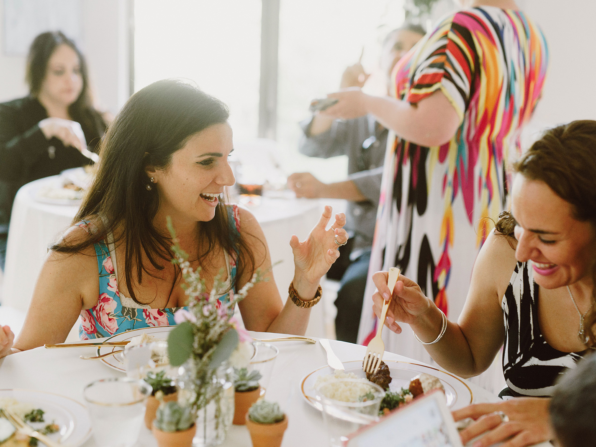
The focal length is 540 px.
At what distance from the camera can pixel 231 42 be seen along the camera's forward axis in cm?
463

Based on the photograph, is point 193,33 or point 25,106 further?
point 193,33

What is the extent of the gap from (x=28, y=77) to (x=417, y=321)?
3111mm

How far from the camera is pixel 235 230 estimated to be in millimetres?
1537

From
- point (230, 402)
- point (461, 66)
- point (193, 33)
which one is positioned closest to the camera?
point (230, 402)

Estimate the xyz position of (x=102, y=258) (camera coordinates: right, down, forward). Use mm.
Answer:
(-478, 85, 1331)

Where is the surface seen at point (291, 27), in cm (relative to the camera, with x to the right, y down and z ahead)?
(-5, -168, 463)

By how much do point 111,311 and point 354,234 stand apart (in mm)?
1860

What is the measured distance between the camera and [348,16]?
4500 millimetres

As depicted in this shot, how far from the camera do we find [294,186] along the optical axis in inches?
104

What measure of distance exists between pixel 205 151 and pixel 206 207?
14cm

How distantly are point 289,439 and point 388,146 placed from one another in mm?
1414

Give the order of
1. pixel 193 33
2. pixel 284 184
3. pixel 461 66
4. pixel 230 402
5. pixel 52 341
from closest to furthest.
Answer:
pixel 230 402 < pixel 52 341 < pixel 461 66 < pixel 284 184 < pixel 193 33

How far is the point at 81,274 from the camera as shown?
1.30m

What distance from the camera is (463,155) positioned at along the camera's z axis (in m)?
1.83

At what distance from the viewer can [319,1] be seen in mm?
4528

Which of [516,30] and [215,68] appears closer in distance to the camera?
[516,30]

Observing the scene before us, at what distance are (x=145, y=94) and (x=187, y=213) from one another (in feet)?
1.05

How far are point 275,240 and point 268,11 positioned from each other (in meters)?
3.10

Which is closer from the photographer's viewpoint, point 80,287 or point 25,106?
point 80,287

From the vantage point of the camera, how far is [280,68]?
474cm

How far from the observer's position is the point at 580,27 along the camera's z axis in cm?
319

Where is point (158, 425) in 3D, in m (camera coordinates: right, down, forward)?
(-0.18, 0.27, 0.71)
